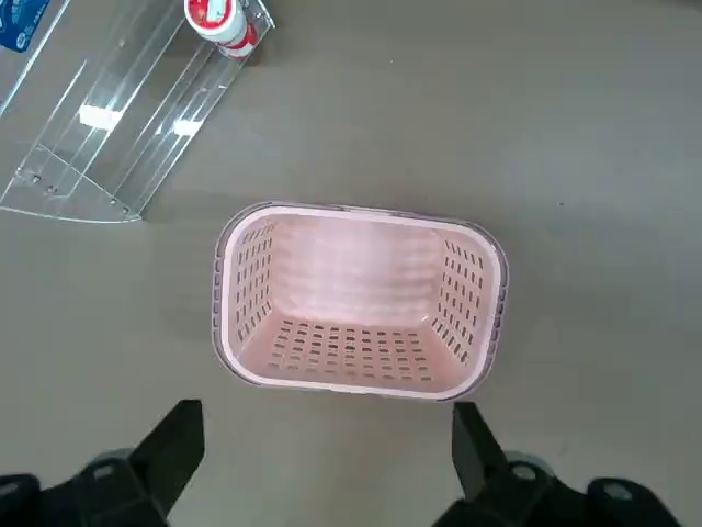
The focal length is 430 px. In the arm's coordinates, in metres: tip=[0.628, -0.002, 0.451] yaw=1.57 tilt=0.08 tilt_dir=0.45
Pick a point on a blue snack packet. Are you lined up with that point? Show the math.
Blue snack packet: at (18, 30)
Where the gripper would land: (341, 243)
Error right in the picture ≈ -0.256 m
Error up in the picture ≈ 0.206 m
Picture right, in the arm's axes = (cos(yaw), sin(yaw)) = (cos(1.57), sin(1.57)) = (0.001, 1.000)
Picture up, in the arm's axes = (-sin(yaw), cos(yaw)) = (-1.000, 0.001)
Move = error right · picture right + error up · picture up = -0.256 · (0.001, 1.000) + 0.206 · (-1.000, 0.001) = (-0.206, -0.256) m
Target = tip + move = (0.628, -0.002) + (-0.206, -0.256) = (0.422, -0.258) m
Length of the move = √((-0.206)² + (-0.256)²) = 0.329 m
Lined up (within 0.02 m)? 0.329 ≥ 0.02, so no
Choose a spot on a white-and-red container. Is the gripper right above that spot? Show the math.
White-and-red container: at (217, 21)
Where the gripper would land: (341, 243)
Error right in the picture ≈ -0.120 m
Error up in the picture ≈ 0.245 m
Picture right, in the arm's axes = (cos(yaw), sin(yaw)) = (cos(1.57), sin(1.57)) = (0.001, 1.000)
Picture up, in the arm's axes = (-sin(yaw), cos(yaw)) = (-1.000, 0.001)
Move = error right · picture right + error up · picture up = -0.120 · (0.001, 1.000) + 0.245 · (-1.000, 0.001) = (-0.245, -0.120) m
Target = tip + move = (0.628, -0.002) + (-0.245, -0.120) = (0.383, -0.122) m
Length of the move = √((-0.245)² + (-0.120)²) = 0.273 m
Lined up (within 0.02 m)? 0.273 ≥ 0.02, so no
